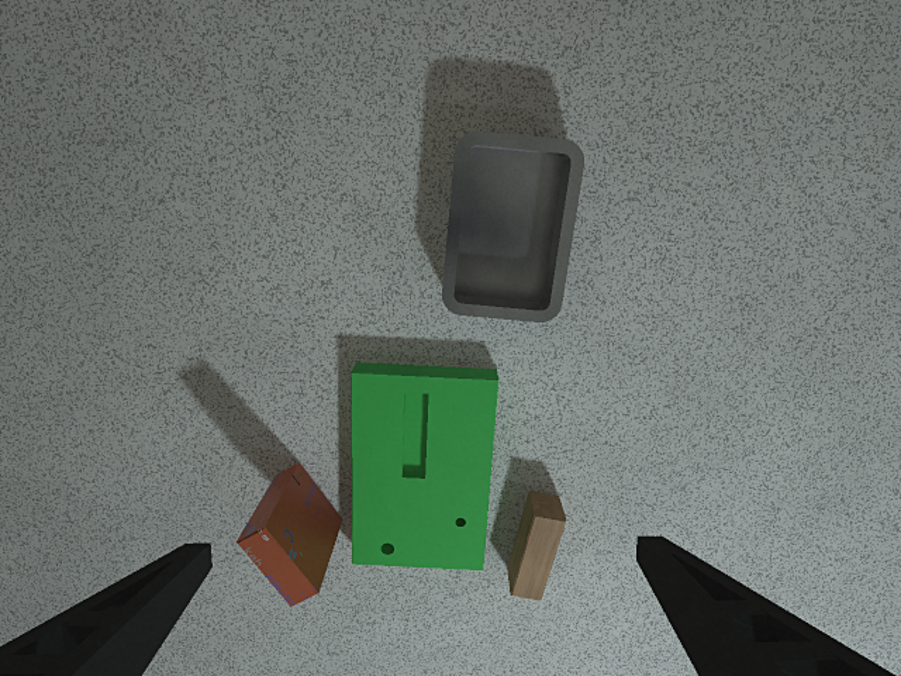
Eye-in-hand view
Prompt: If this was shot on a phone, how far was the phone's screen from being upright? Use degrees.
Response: 73

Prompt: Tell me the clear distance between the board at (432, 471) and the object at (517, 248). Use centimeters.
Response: 3.3

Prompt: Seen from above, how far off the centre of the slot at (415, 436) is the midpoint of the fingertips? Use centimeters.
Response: 6.0

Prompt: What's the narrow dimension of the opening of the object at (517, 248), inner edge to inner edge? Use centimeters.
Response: 4.4

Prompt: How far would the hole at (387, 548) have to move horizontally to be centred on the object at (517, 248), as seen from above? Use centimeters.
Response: 18.4

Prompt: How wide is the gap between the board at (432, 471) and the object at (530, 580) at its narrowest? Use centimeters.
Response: 1.6

